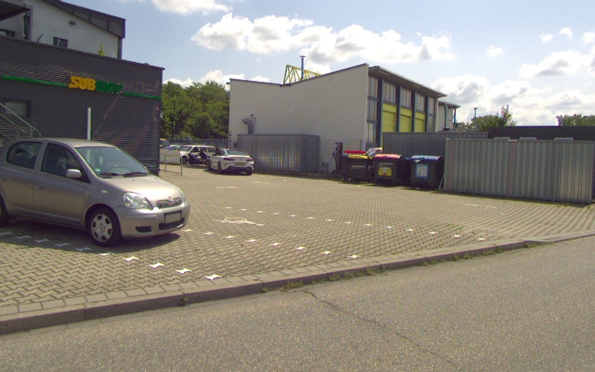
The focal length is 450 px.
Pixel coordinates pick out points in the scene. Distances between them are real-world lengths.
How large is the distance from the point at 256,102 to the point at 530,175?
60.3ft

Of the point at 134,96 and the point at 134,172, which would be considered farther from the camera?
the point at 134,96

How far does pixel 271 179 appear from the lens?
19.6m

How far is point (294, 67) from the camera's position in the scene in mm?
30661

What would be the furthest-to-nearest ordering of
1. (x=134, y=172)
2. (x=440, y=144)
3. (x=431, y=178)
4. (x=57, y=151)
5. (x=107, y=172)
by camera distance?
1. (x=440, y=144)
2. (x=431, y=178)
3. (x=57, y=151)
4. (x=134, y=172)
5. (x=107, y=172)

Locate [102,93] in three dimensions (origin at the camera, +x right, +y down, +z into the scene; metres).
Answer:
(-8.01, -3.64, 17.47)

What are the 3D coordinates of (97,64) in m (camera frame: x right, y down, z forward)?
(-8.07, -4.71, 17.06)

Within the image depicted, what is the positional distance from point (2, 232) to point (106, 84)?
12323 millimetres

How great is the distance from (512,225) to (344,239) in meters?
5.13

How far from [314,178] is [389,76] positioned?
12284 mm

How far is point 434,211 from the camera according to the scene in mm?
12048

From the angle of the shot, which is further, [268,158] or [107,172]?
[268,158]

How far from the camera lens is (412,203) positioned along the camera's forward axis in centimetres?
1342

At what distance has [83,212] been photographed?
6.39 metres

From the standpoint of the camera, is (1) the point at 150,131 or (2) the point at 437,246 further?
(1) the point at 150,131

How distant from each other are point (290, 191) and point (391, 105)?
60.4 ft

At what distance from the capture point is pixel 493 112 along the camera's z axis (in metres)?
52.8

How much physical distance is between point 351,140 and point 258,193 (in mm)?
14872

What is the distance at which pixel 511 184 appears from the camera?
18.5 meters

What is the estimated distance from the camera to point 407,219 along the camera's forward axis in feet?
33.3

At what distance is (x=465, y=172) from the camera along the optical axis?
1951 cm

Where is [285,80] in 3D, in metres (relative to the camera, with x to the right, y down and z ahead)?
(-0.88, -6.94, 30.09)

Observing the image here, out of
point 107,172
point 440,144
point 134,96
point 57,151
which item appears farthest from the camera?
point 440,144
